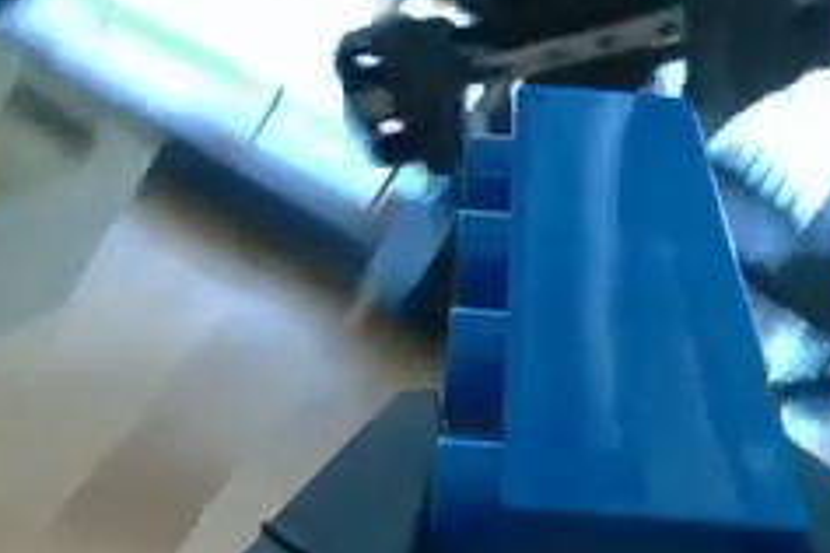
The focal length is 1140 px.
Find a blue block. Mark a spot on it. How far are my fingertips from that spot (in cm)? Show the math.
Where the fingertips would meet: pixel (543, 446), depth ~ 11.0 cm
Blue block: pixel (625, 519), depth ~ 7.2 cm
Ahead = object depth - fingertip depth = 7.2 - 11.0 = -3.8 cm
Right of the fingertips ~ 0.2 cm
Down from the fingertips ~ -0.2 cm
Distance = sqrt(ahead**2 + right**2 + down**2) = sqrt((-3.8)**2 + 0.2**2 + (-0.2)**2) = 3.8 cm
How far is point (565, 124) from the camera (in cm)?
12.3
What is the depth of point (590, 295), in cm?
9.4
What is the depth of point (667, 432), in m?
0.079
